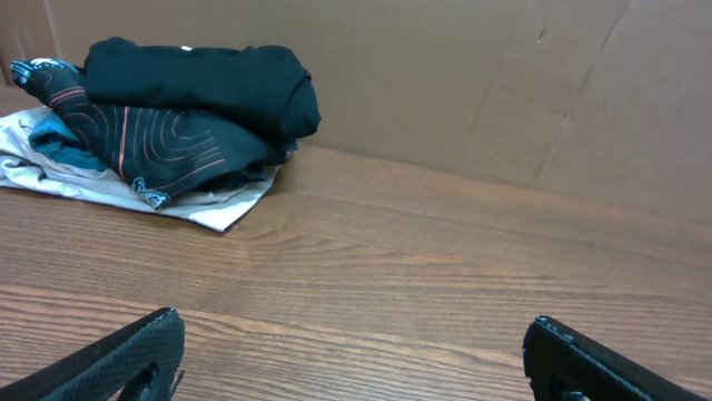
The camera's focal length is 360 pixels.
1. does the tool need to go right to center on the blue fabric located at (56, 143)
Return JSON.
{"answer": false}
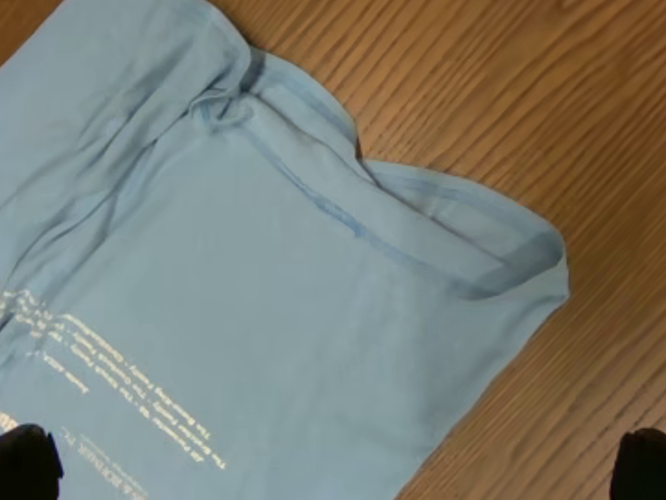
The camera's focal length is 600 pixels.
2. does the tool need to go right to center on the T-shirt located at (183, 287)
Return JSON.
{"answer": false}
